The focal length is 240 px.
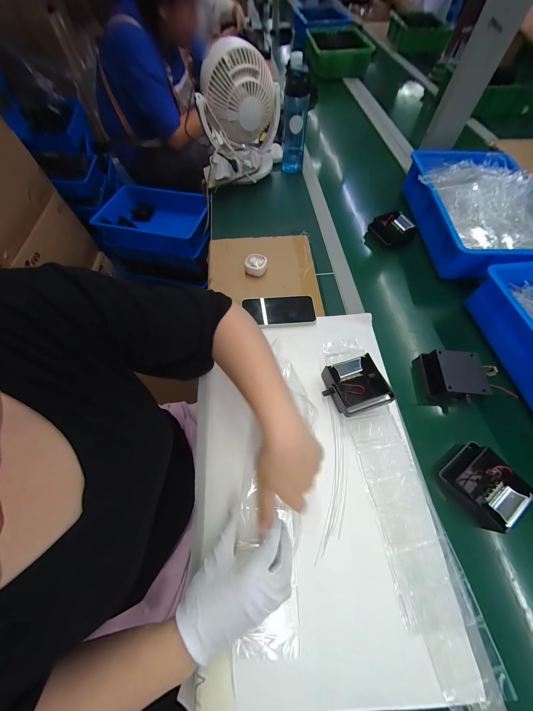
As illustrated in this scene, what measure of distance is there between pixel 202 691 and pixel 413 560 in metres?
0.307

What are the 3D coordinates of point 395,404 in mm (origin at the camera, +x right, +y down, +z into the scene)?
(231, 88, 437)

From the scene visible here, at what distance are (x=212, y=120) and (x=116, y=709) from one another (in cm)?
120.5

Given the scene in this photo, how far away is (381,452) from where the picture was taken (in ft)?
1.322

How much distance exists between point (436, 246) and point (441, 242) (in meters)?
0.016

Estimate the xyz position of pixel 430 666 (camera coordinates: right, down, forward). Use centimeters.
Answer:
(19.7, 37.3, 29.2)

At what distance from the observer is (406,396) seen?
1.524ft

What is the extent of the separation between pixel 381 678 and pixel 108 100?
2.277m

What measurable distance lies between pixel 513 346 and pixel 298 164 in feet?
2.742

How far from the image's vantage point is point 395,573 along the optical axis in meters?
0.334

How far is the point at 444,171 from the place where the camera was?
0.670 m

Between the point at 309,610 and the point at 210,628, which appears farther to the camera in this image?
the point at 309,610

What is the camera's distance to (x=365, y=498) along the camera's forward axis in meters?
0.376

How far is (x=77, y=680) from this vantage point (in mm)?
250

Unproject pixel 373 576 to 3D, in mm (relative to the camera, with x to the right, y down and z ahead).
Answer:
(149, 309, 340)

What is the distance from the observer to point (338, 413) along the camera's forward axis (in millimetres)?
433

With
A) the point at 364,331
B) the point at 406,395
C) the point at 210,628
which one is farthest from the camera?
the point at 364,331

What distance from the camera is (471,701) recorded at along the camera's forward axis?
0.923 ft

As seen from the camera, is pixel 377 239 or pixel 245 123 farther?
pixel 245 123

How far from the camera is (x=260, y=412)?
30.4 cm

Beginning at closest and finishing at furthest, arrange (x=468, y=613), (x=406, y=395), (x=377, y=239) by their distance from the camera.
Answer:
(x=468, y=613) < (x=406, y=395) < (x=377, y=239)

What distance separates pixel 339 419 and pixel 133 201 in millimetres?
1348

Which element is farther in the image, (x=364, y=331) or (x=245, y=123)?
(x=245, y=123)
